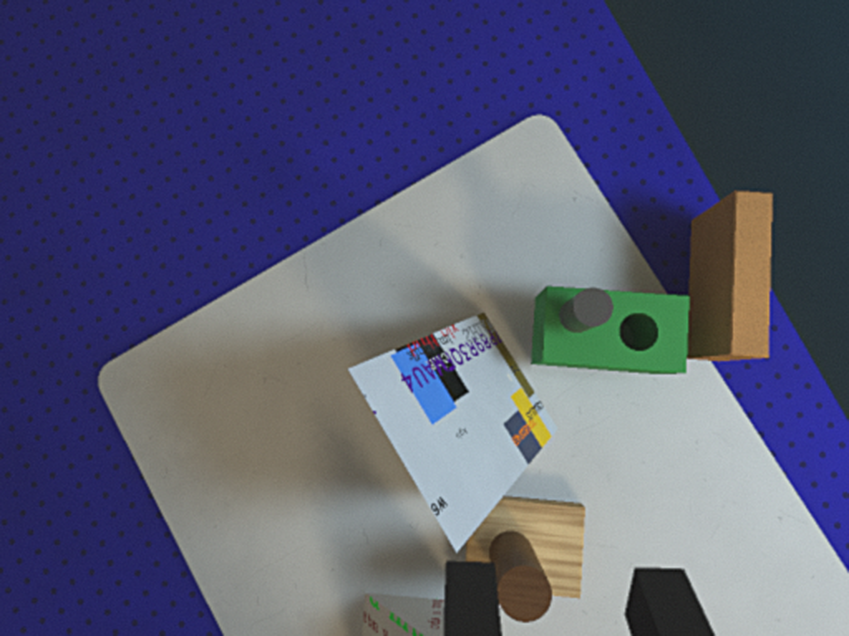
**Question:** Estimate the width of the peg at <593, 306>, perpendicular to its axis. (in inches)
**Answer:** 0.7

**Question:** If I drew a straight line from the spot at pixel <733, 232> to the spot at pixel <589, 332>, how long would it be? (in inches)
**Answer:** 3.5

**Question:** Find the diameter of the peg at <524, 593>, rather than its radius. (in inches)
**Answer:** 1.0

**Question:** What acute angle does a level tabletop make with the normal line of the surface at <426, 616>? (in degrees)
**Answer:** 0

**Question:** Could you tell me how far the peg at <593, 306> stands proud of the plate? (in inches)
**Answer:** 1.5

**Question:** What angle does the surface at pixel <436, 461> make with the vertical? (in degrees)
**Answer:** 30

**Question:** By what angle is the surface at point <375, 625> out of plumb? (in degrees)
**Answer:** 36

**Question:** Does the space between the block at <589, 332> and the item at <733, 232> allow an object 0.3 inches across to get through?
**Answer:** yep

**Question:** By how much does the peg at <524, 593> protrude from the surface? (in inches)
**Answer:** 2.6

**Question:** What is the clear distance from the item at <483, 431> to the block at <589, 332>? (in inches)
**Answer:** 0.3

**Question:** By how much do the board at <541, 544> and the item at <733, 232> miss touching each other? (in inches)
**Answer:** 4.2

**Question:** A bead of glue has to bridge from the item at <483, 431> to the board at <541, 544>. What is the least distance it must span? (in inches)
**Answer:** 0.2

